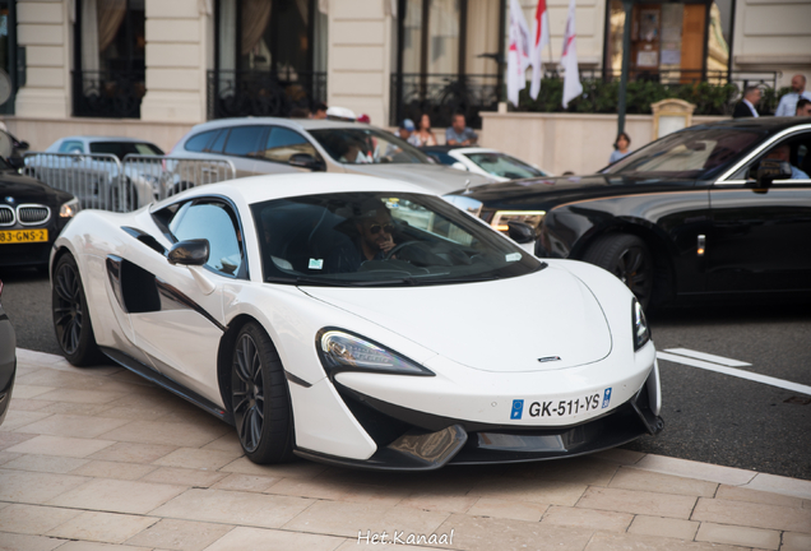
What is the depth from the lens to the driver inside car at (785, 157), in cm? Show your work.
Edge pixels: (780, 145), (802, 179)
Physical span parallel to the image plane ≈ 30.7 cm
Span in pixels = sqrt((802 - 780)^2 + (179 - 145)^2) = 40 px
Focal length ≈ 940 px
Distance = focal length * physical span / span in pixels = 940 * 30.7 / 40 = 721.5 cm
